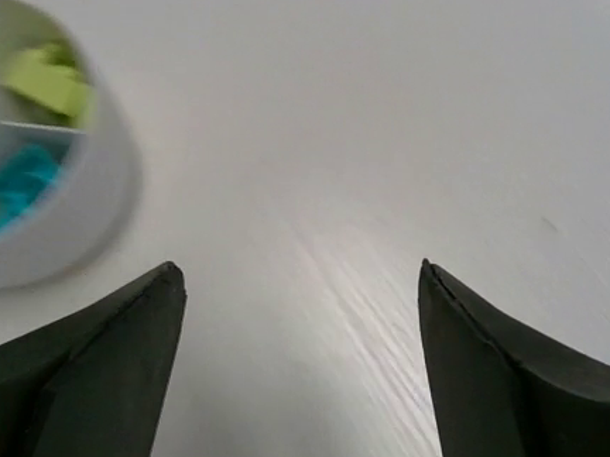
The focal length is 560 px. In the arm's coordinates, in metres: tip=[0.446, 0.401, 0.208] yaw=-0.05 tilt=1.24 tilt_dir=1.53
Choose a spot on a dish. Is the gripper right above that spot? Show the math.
Dish: at (57, 241)
Spot straight below the gripper: (312, 352)
Gap right in the picture ≈ -0.145 m
Gap up in the picture ≈ 0.056 m
Picture right, in the arm's axes = (cos(yaw), sin(yaw)) = (cos(-0.05), sin(-0.05)) = (0.999, -0.050)
Picture up, in the arm's axes = (-sin(yaw), cos(yaw)) = (0.050, 0.999)
Move = gap right * picture right + gap up * picture up = -0.145 * (0.999, -0.050) + 0.056 * (0.050, 0.999) = (-0.142, 0.063) m
Target = tip + move = (0.446, 0.401) + (-0.142, 0.063) = (0.304, 0.464) m
Distance to move = sqrt((-0.142)^2 + 0.063^2) = 0.155 m
Lined up (within 0.02 m)? 0.155 >= 0.02, so no
